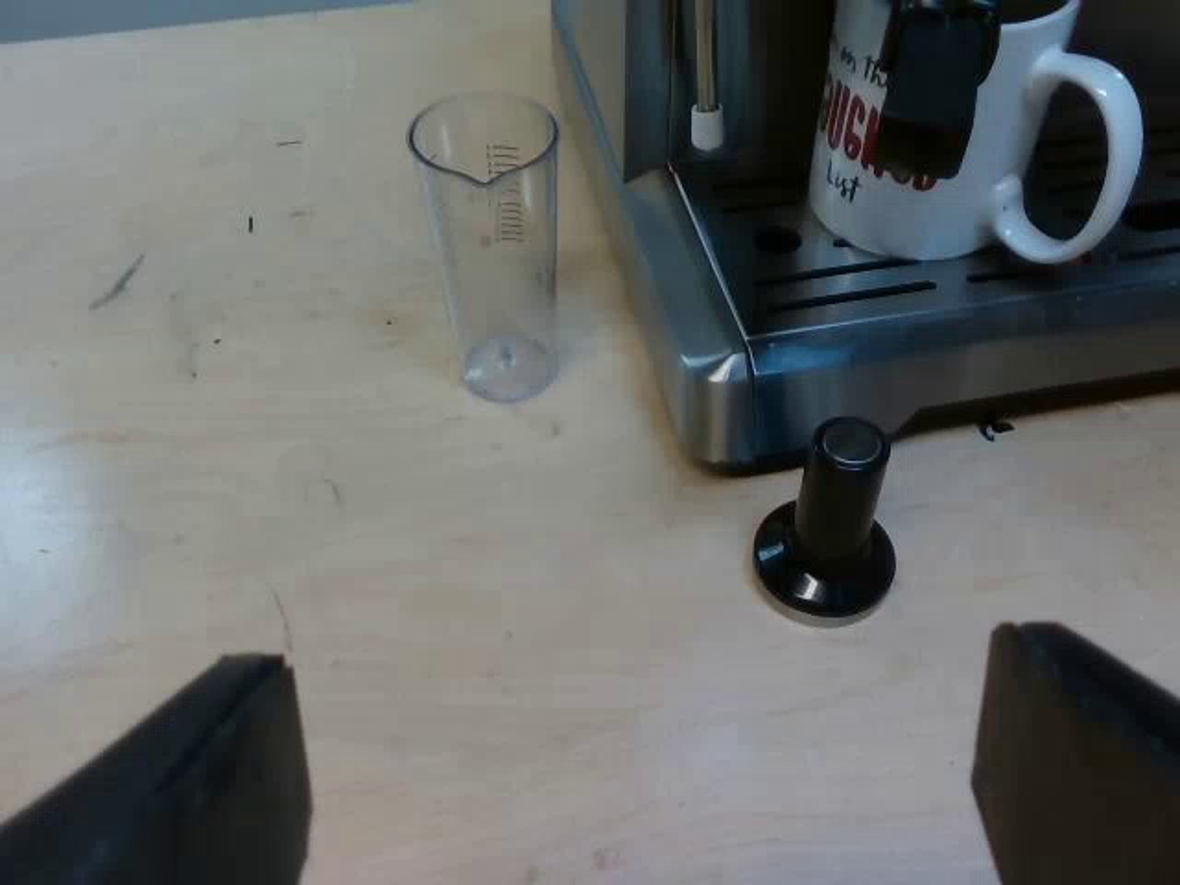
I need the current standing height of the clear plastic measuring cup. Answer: roughly 11 cm
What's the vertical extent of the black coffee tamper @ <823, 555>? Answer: roughly 7 cm
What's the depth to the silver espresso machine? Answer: roughly 43 cm
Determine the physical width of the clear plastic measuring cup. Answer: roughly 4 cm
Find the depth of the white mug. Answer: roughly 41 cm
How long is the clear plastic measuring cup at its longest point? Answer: roughly 12 cm
